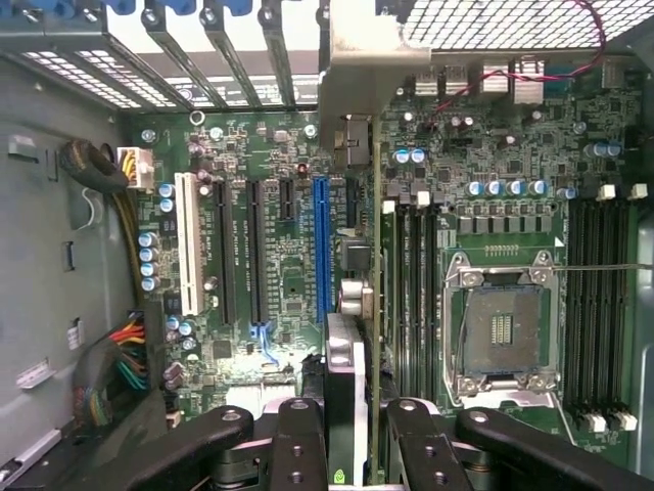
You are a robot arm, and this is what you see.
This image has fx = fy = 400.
Question: Pick the farther one: the gpu near 345,358 or the motherboard near 286,267. Answer in a sentence.
Answer: The motherboard lies farther out.

Question: What's the depth of the surface at 219,212 in this frame in centimetres? Roughly is fine. Answer in a sentence.
Answer: That's 24 centimetres.

Question: the camera and the surface at 317,269 less than 50 centimetres apart? (Y/N)
Answer: Y

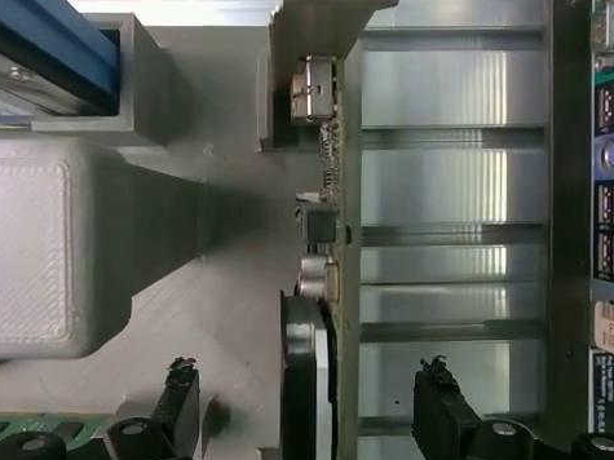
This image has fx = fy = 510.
Question: Pick the farther one: the tray near 221,322 or the gpu near 328,295. Answer in a sentence.
Answer: The tray lies farther out.

Question: What's the depth of the surface at 291,259 in this frame in centimetres? Roughly is fine. Answer in a sentence.
Answer: That's 20 centimetres.

Question: the camera and the surface at 608,158 less than 12 centimetres apart? (Y/N)
Answer: N

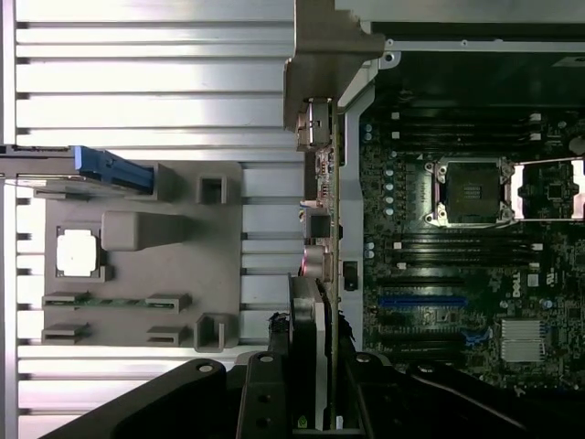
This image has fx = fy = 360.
Question: What's the depth of the surface at 556,374 in this frame in centimetres? Roughly is fine. Answer in a sentence.
Answer: That's 38 centimetres.

Question: the camera and the surface at 418,205 less than 100 centimetres apart? (Y/N)
Answer: Y

